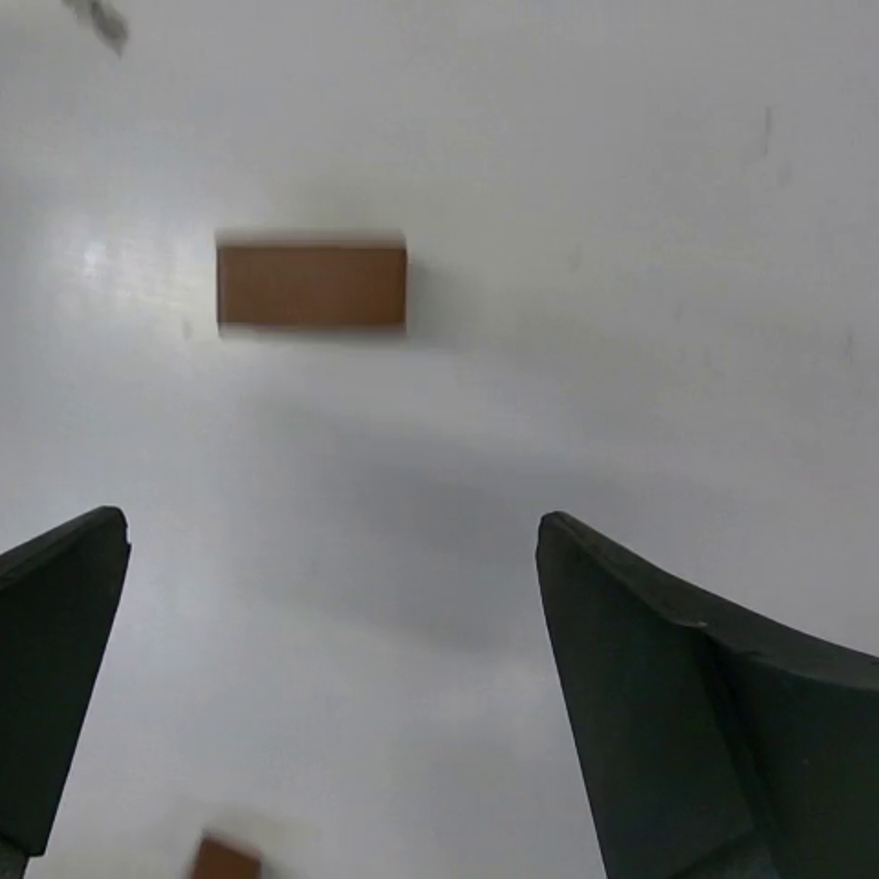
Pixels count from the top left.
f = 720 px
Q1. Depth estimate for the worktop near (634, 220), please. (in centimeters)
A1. 28 centimeters.

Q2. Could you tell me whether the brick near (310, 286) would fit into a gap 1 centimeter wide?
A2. no

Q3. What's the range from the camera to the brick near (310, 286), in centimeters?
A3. About 22 centimeters from the camera.

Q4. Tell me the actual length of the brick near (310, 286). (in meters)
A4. I'd put the brick near (310, 286) at 0.06 meters.

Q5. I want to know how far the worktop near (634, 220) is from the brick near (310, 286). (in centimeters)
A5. Best guess: 14 centimeters.

